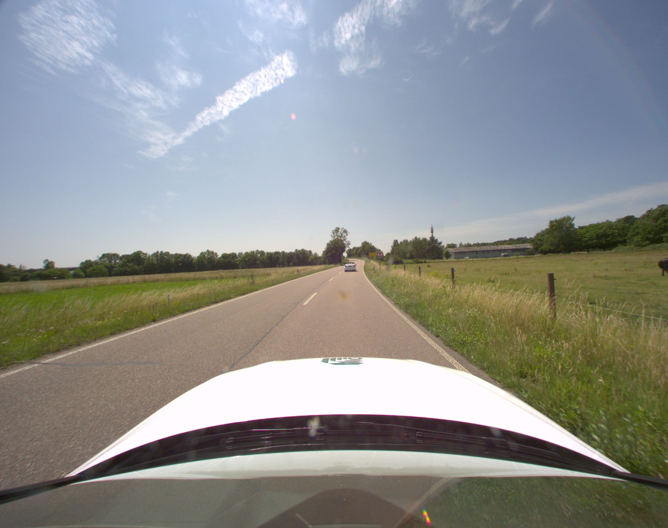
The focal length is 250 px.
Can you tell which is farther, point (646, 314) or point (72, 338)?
point (646, 314)

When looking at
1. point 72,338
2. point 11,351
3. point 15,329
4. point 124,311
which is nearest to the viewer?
point 11,351

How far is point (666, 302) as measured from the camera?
9.66 meters

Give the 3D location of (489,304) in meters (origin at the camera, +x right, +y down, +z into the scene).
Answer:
(4.14, 1.15, 6.89)

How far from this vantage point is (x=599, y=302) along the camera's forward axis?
9990mm

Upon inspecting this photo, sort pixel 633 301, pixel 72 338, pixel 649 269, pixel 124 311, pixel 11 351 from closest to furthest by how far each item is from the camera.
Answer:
pixel 11 351
pixel 72 338
pixel 124 311
pixel 633 301
pixel 649 269

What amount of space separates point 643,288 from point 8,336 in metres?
25.1

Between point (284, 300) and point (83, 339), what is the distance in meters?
6.05

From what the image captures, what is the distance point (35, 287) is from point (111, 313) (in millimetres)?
46894

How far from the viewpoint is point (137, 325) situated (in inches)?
246

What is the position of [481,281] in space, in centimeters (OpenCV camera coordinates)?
(1151, 147, 2009)

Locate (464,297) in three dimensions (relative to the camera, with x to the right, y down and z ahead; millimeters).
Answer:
(4182, 1130, 8292)

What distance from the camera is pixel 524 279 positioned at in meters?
19.8

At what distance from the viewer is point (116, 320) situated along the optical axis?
262 inches

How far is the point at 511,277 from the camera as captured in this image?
21.4m

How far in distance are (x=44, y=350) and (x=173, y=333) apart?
1914 mm

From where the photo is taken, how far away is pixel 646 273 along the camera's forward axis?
18.7 metres

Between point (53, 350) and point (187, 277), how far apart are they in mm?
45655

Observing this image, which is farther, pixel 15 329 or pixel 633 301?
pixel 633 301

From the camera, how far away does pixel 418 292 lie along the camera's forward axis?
9.78 meters

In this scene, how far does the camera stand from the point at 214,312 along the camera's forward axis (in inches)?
314

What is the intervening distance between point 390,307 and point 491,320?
3164mm

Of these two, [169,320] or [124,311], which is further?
[124,311]
